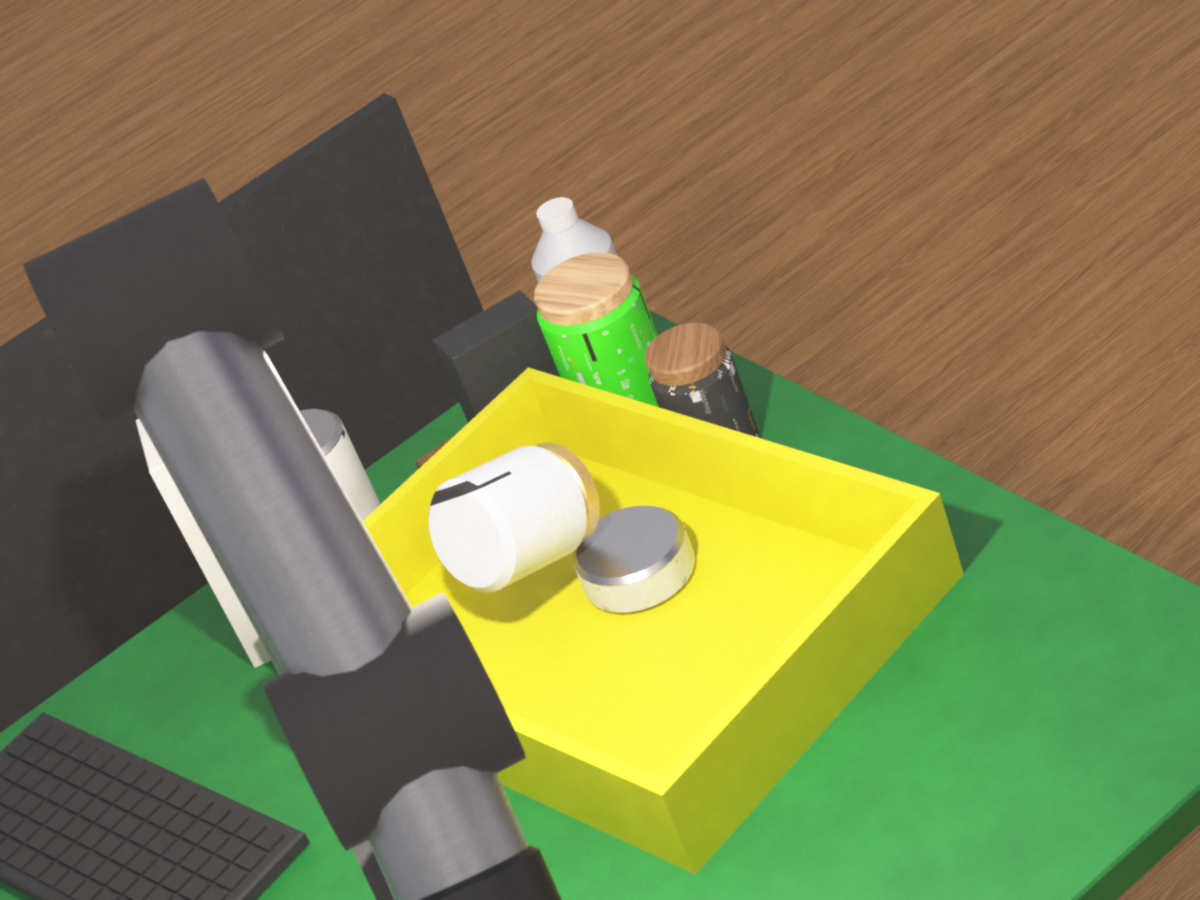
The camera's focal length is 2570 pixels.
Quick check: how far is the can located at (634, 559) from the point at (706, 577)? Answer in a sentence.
It comes to 0.2 ft.

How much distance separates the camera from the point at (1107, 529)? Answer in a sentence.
It's 9.7 ft away.

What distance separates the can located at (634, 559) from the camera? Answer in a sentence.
I'd say 6.0 ft.

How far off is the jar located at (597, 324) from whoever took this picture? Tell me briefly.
Roughly 6.4 ft.

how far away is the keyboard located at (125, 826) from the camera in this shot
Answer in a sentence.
I'd estimate 6.0 ft.

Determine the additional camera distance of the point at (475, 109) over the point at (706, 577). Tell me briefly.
by 7.7 ft

